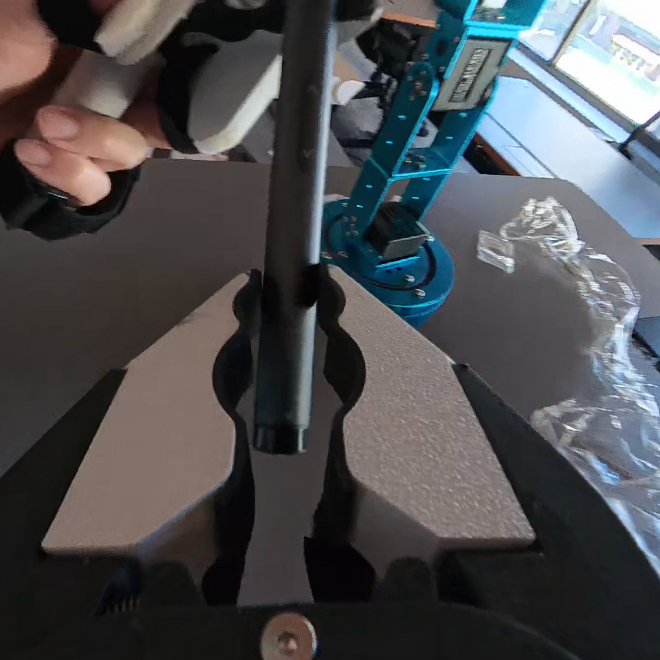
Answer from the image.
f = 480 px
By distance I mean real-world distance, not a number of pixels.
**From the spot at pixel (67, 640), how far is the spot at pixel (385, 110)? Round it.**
134 inches

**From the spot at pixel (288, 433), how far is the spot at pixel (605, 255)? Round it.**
24 inches

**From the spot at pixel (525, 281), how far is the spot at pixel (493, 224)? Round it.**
4 inches

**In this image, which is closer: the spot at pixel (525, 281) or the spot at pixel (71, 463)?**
the spot at pixel (71, 463)

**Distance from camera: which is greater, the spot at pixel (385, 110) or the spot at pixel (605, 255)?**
the spot at pixel (385, 110)

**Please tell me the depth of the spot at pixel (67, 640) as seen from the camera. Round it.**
2 inches

